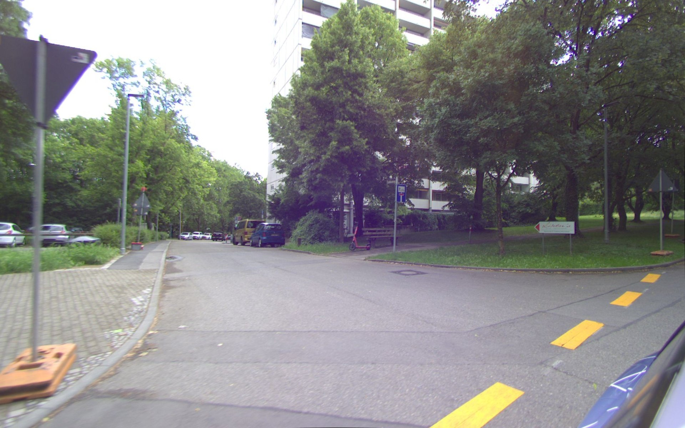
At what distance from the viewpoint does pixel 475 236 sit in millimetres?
22430

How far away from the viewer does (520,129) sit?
11549 mm

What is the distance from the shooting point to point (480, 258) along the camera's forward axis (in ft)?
39.2

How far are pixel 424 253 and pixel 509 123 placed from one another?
520 cm

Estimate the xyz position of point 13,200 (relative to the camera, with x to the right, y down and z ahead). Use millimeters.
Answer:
(-45593, -1238, 49743)

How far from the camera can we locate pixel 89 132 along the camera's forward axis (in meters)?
39.6

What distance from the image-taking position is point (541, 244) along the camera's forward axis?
15186mm

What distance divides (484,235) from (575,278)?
15422mm

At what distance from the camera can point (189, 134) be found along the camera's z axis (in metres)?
45.1

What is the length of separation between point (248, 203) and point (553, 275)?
2446 inches

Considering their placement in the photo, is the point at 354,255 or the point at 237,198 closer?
the point at 354,255

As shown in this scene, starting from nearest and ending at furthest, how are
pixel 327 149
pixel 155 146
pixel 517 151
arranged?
pixel 517 151 → pixel 327 149 → pixel 155 146

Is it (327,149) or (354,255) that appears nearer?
(354,255)

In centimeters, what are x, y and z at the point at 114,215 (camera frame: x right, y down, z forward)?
(-3504, 91, 5547)

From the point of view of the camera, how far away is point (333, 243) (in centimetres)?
1930

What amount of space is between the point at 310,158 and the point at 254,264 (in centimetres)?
729

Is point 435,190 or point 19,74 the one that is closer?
point 19,74

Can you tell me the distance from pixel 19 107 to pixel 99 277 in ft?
92.2

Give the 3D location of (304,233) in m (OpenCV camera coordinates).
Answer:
(-2.02, 1.34, 21.06)

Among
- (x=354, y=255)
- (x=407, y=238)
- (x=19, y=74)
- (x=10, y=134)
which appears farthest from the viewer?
(x=10, y=134)

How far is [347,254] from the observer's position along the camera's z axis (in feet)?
46.6

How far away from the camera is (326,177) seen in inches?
634

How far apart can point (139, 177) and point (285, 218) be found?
12830 millimetres
